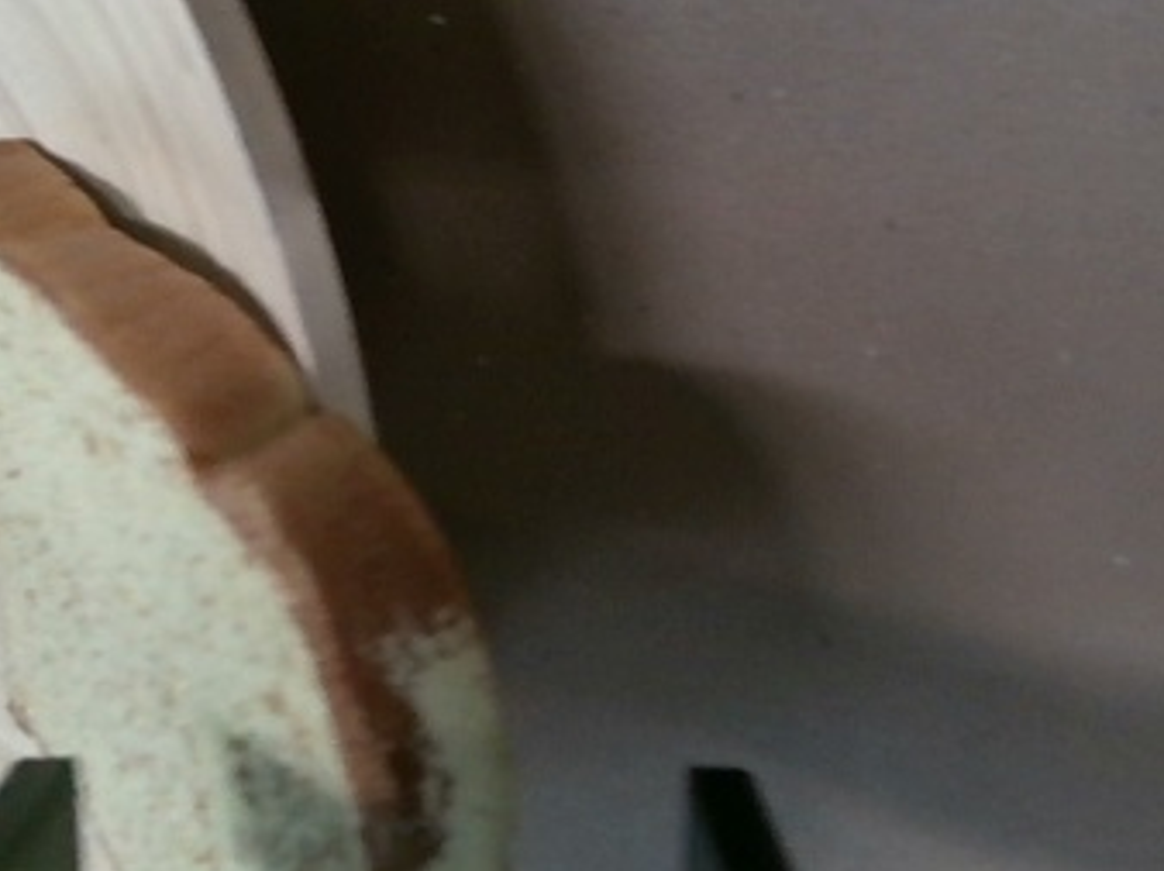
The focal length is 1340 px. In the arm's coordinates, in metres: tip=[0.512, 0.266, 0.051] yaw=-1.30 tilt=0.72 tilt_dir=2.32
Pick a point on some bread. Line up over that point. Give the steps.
Bread: pixel (229, 673)
Spot straight below the gripper: (389, 817)
Gap right in the picture ≈ -0.014 m
Gap up in the picture ≈ 0.023 m
Picture right, in the arm's axes = (cos(yaw), sin(yaw)) = (cos(-1.30), sin(-1.30)) = (0.267, -0.964)
Picture up, in the arm's axes = (-sin(yaw), cos(yaw)) = (0.964, 0.267)
Move = gap right × picture right + gap up × picture up = -0.014 × (0.267, -0.964) + 0.023 × (0.964, 0.267) = (0.018, 0.020) m
Target = tip + move = (0.512, 0.266) + (0.018, 0.020) = (0.530, 0.286) m
Length of the move = √(0.018² + 0.020²) = 0.027 m
Lined up already (within 0.02 m)? 0.027 ≥ 0.02, so no
